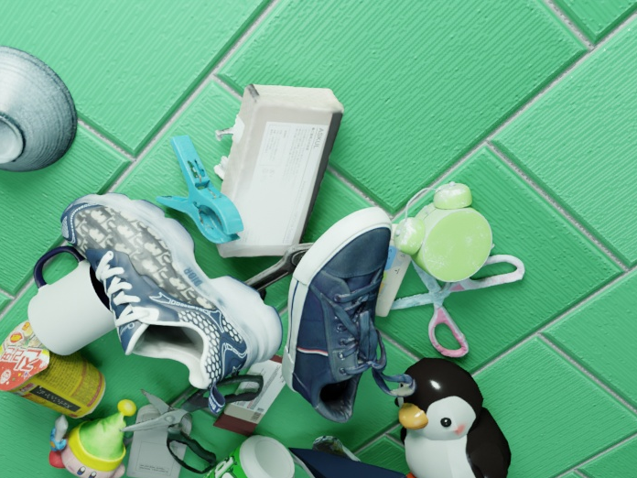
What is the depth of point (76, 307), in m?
0.910
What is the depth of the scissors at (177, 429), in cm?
110.4
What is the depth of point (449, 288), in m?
0.963
